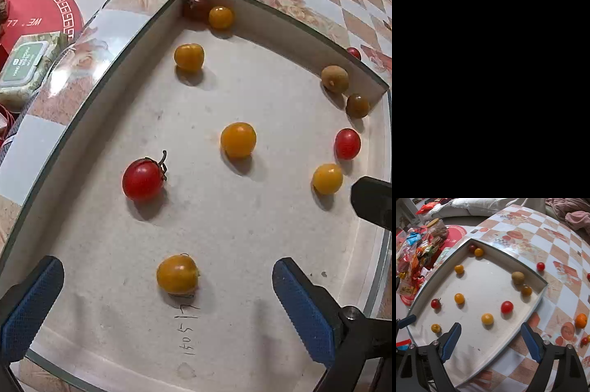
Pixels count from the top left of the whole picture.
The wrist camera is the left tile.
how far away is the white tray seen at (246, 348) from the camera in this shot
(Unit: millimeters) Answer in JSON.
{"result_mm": 135}
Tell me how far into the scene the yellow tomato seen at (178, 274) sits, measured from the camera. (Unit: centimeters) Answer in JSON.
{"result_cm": 12.0}
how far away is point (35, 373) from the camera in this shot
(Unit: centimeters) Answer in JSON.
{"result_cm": 10.8}
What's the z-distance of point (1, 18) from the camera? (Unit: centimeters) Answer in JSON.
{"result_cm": 34.2}
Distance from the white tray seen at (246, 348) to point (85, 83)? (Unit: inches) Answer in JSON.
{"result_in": 8.4}
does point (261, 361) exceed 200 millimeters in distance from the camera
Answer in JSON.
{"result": false}
